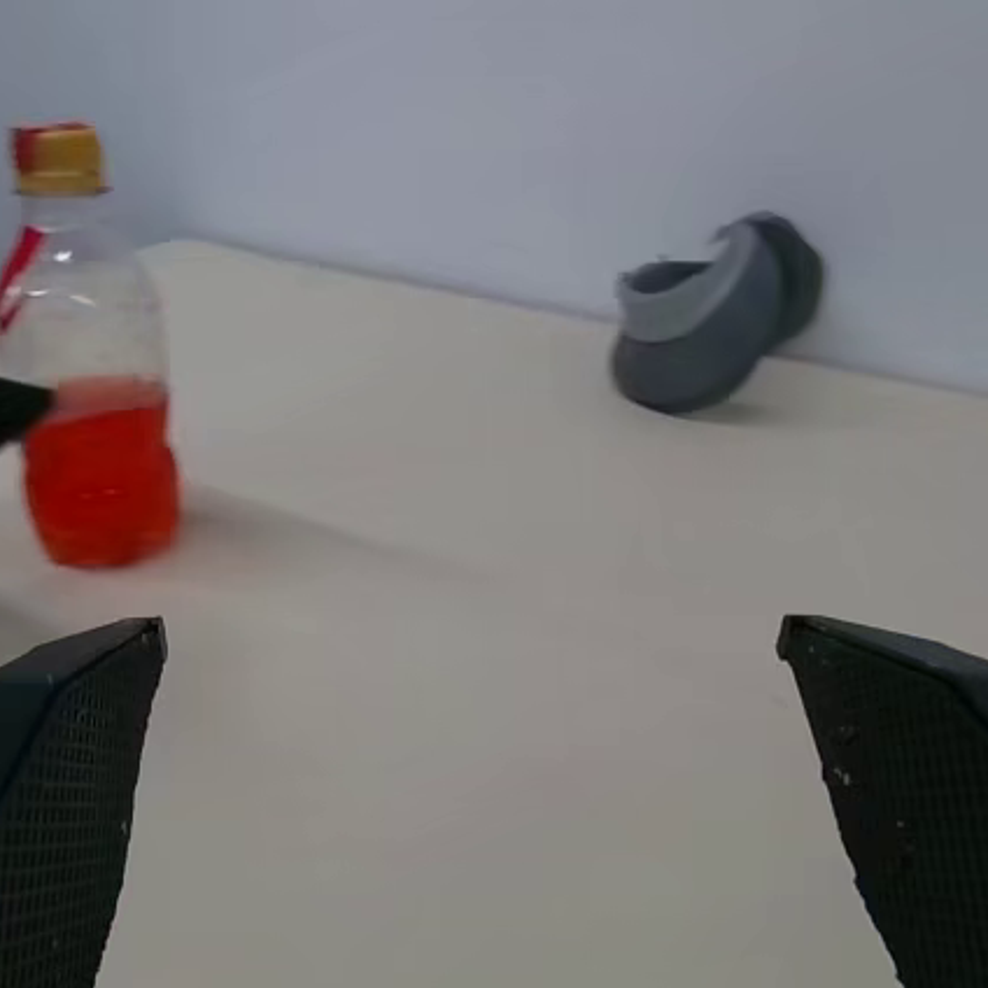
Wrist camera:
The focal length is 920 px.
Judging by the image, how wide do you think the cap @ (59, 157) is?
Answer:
3 centimetres
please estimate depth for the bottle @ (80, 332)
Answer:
31 centimetres
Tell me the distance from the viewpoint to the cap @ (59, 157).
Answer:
30 centimetres
